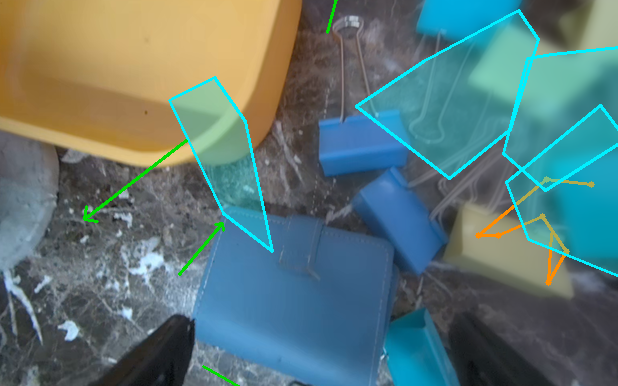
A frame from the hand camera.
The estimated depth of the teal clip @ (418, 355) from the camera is 5.5 in.
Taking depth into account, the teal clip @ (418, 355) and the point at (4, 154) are 11.6 in apart.
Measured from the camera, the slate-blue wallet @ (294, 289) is 5.8 in away.
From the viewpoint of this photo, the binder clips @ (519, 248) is 5.3 in away.
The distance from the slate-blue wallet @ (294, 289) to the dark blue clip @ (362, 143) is 3.3 in.
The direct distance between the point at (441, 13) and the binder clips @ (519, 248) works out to 5.2 in.
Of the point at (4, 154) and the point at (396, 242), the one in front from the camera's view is the point at (396, 242).
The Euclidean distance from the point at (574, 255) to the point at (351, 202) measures 4.8 in.
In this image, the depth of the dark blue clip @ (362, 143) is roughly 5.9 in.
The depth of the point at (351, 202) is 6.4 in.
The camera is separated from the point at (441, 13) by 6.2 in.
